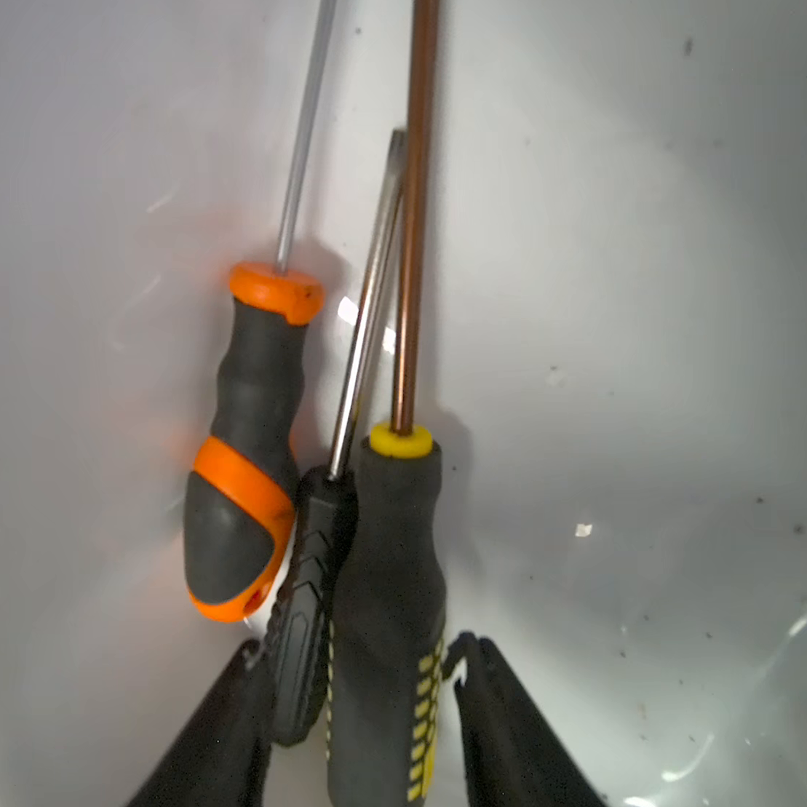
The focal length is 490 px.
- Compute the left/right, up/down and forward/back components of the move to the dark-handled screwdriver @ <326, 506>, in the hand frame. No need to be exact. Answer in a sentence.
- I can touch the dark-handled screwdriver @ <326, 506> with my fingertips by moving 1 centimeter left, 2 centimeters up and 3 centimeters forward.
